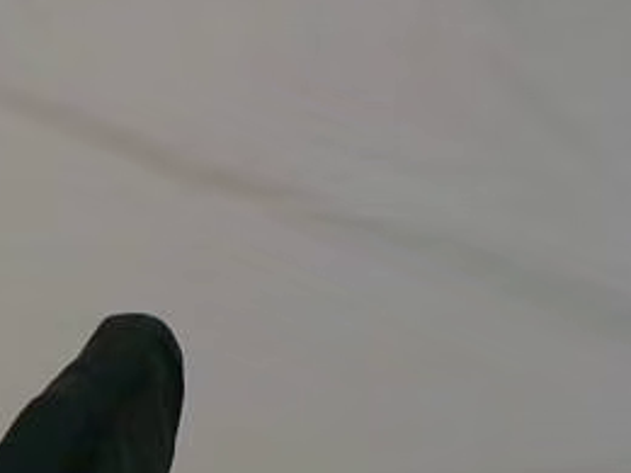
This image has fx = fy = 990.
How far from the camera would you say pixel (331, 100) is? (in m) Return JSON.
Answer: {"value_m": 0.393}
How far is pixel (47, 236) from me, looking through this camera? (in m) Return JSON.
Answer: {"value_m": 0.338}
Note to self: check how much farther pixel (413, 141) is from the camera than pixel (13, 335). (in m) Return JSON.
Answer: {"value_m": 0.065}
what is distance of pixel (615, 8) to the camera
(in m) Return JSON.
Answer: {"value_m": 0.435}
